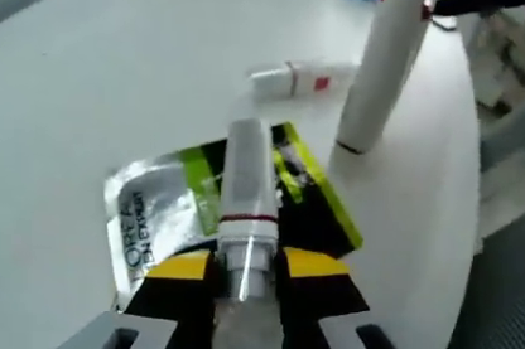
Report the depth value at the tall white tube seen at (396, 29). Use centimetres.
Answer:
The tall white tube seen at (396, 29) appears at a camera distance of 10.2 cm.
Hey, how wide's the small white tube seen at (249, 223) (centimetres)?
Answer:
The real width of the small white tube seen at (249, 223) is roughly 2.8 cm.
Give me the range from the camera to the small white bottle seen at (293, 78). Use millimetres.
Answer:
The small white bottle seen at (293, 78) is at a depth of 240 mm.
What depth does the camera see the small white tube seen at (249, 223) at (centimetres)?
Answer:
The small white tube seen at (249, 223) sits 12.2 cm from the camera.
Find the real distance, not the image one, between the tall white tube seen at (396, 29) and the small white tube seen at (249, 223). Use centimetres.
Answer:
The straight-line distance between the tall white tube seen at (396, 29) and the small white tube seen at (249, 223) is 11.6 cm.
